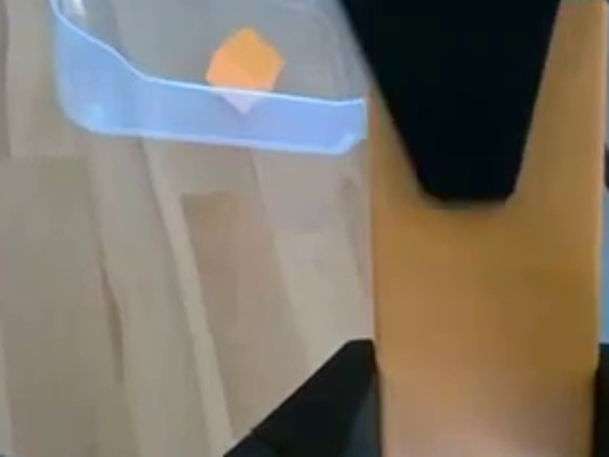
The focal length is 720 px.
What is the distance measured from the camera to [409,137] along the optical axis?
8.8 cm

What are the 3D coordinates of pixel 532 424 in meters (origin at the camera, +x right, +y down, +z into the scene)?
(0.032, 0.027, 0.095)

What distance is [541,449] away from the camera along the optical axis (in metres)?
0.095

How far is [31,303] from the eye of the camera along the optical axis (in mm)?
357

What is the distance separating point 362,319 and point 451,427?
1.034 feet

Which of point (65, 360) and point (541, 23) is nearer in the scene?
point (541, 23)

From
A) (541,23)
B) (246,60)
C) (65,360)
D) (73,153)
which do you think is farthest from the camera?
(246,60)

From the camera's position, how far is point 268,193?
0.432 meters

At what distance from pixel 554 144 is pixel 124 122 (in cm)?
34.7

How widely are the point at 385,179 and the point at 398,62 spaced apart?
0.056 feet

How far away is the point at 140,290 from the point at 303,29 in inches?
8.85

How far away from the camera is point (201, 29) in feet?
1.548

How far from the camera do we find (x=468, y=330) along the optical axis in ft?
0.311

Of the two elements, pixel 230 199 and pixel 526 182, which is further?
pixel 230 199

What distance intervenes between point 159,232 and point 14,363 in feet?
0.320

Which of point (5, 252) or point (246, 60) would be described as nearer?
point (5, 252)

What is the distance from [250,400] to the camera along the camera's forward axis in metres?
0.368

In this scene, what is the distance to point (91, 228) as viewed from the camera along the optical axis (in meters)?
0.386

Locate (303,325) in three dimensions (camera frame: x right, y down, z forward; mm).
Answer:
(1, 54, 398)

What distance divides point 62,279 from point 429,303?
0.304m

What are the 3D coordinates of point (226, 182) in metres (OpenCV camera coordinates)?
(-0.043, -0.026, 0.426)

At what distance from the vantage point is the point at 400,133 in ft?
0.289

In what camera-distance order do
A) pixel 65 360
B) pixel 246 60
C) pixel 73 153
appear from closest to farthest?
pixel 65 360, pixel 73 153, pixel 246 60
